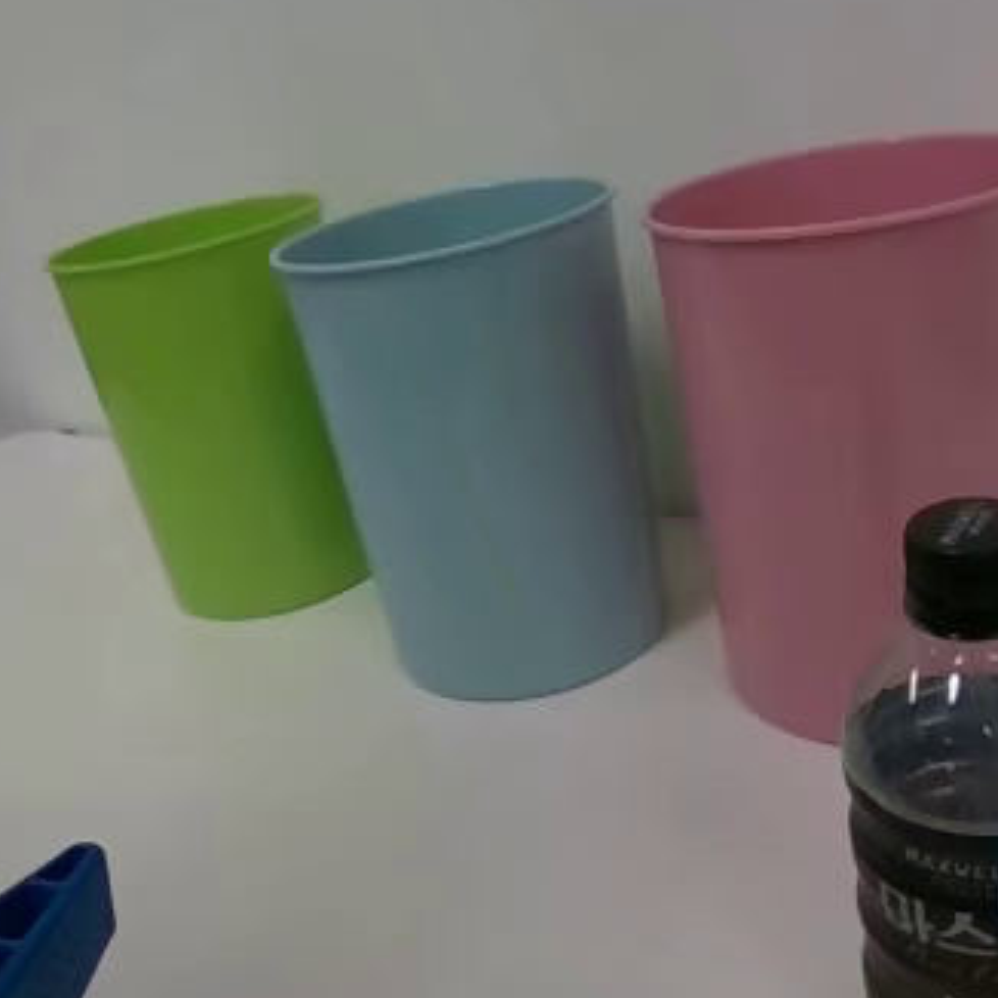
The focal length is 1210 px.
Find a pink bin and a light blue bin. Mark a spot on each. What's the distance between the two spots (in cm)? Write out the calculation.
Pink bin: at (825, 350), depth ≈ 43.0 cm
Light blue bin: at (479, 399), depth ≈ 52.4 cm
Offset across the image ≈ 12.9 cm
Depth offset = 52.4 − 43.0 = 9.4 cm
Total distance = √(offset across the image² + depth offset²) = √(12.9² + 9.4²) = 16.0 cm
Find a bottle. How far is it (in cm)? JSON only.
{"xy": [975, 711], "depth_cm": 28.2}
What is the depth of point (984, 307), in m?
0.42
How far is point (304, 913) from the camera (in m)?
0.48
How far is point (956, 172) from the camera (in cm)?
51.4
